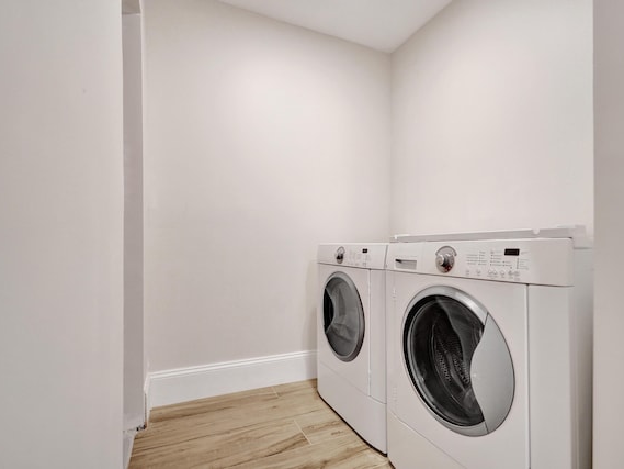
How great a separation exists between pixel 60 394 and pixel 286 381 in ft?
5.70

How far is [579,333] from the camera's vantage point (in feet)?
2.44

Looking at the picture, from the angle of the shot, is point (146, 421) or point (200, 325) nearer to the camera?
point (146, 421)

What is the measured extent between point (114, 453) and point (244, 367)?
1.19m

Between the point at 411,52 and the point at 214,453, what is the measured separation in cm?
265

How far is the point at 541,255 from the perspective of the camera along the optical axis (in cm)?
77

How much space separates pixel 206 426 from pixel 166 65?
1925 millimetres

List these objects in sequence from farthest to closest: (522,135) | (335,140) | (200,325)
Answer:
1. (335,140)
2. (200,325)
3. (522,135)

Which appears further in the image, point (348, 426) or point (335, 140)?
point (335, 140)

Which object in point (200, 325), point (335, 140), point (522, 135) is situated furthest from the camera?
point (335, 140)

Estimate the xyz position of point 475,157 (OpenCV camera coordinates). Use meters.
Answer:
(0.94, -0.44, 1.73)

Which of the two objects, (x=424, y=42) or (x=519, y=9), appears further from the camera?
(x=424, y=42)

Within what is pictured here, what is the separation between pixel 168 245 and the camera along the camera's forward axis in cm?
176

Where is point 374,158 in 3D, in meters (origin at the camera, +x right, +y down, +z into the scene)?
(0.48, -0.58, 2.35)

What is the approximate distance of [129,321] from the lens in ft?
4.61

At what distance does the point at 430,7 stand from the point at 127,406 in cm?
276

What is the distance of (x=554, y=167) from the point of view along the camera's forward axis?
1363mm

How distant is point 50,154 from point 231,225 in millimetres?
1537

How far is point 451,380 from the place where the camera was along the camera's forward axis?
99 centimetres

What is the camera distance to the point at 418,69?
7.01 ft

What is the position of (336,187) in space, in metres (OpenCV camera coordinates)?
(0.18, -0.34, 2.20)

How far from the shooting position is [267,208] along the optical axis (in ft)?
6.54

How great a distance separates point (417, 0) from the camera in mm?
1859
